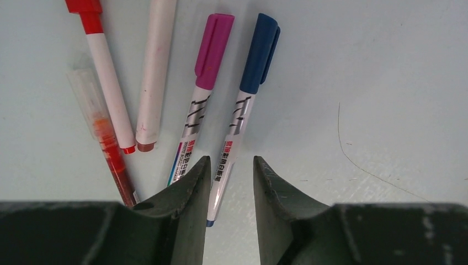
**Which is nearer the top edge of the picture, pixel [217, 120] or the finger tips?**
Pixel [217, 120]

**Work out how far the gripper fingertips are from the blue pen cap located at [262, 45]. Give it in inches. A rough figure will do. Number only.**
3

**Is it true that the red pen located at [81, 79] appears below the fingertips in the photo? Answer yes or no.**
No

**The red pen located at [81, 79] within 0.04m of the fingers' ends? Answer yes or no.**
No

